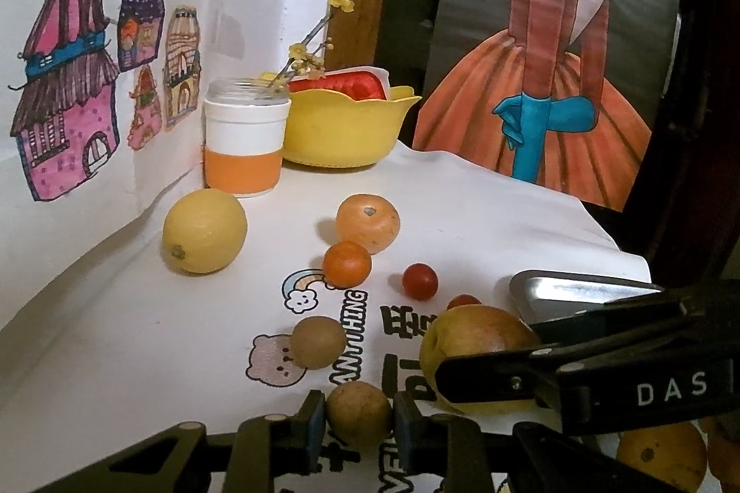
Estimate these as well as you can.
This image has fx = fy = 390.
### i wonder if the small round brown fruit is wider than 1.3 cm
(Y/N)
Y

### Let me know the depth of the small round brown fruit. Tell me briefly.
Roughly 14.4 cm from the viewpoint.

